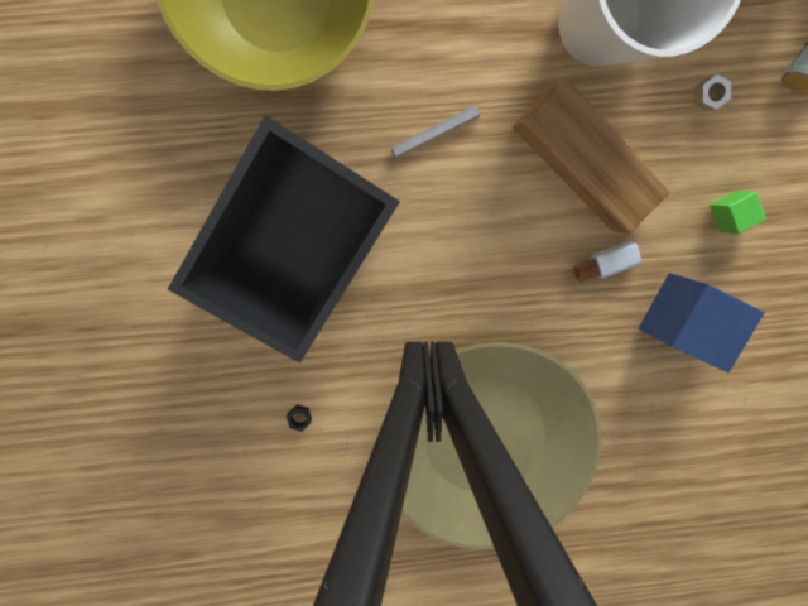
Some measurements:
Up or down in the image to point at the driver bit at [436, 131]? up
Which way should the end effector shift to line up with the cube at [737, 211], left or right? right
Tell me whether the block at [591, 157] sits left of the fingers. no
From the tips of the fingers, how far is it to the block at [701, 321]? In inches, please. 10.9
Which way and how far, horizontally and vertically, to line the fingers up with the plate at [532, 432]? In inches, please. Count right and up as positive. [+3.7, -7.9]
How far should you strafe to line up with the plug at [609, 261]? In inches, please. Positive means right. +5.5
From the wrist camera, does the bin at [283, 241] show up left or right of the gripper? left
